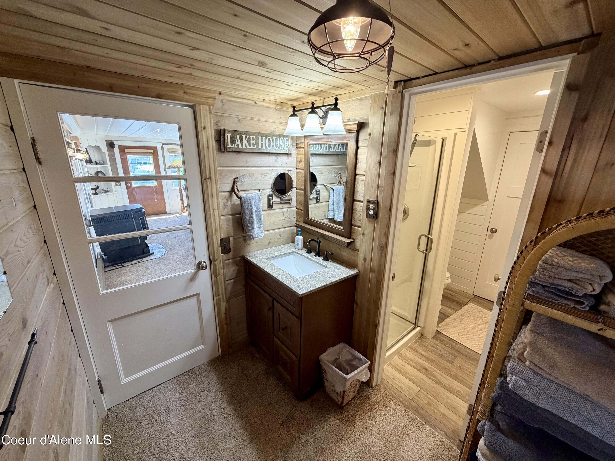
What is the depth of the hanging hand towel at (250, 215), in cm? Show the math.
Edges: (250, 194), (254, 239)
True size ~ 35.9 cm
Size in pixels = sqrt((254 - 250)**2 + (239 - 194)**2) = 45 px
Focal length ~ 250 px
Depth = focal length * true size / size in pixels = 250 * 35.9 / 45 = 199.4 cm
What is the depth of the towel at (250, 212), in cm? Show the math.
Edges: (250, 194), (254, 239)
True size ~ 35.9 cm
Size in pixels = sqrt((254 - 250)**2 + (239 - 194)**2) = 45 px
Depth = focal length * true size / size in pixels = 250 * 35.9 / 45 = 199.4 cm
